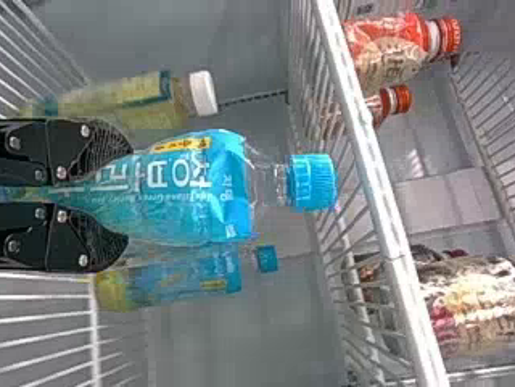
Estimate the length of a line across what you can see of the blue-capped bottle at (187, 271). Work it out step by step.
Physical size ~ 20.3 cm
Endpoints: (95, 287), (276, 256)
Size in the image = sqrt((276 - 95)**2 + (287 - 256)**2) = 184 px
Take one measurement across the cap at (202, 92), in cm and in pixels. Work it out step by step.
Physical size ~ 4.0 cm
Endpoints: (199, 71), (207, 115)
Size in the image = sqrt((207 - 199)**2 + (115 - 71)**2) = 45 px
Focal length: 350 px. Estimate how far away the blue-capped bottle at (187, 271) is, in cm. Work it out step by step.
Distance from the camera = focal length * physical size / size in the image = 350 * 20.3 / 184 = 38.6 cm
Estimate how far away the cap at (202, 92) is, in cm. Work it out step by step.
Distance from the camera = focal length * physical size / size in the image = 350 * 4.0 / 45 = 31.1 cm
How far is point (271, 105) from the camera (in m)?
0.614
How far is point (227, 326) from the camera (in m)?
0.541
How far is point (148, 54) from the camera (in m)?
0.466
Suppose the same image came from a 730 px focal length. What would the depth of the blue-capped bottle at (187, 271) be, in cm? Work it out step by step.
Distance from the camera = focal length * physical size / size in the image = 730 * 20.3 / 184 = 80.5 cm
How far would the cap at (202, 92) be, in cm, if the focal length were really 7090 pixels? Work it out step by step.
Distance from the camera = focal length * physical size / size in the image = 7090 * 4.0 / 45 = 630.2 cm
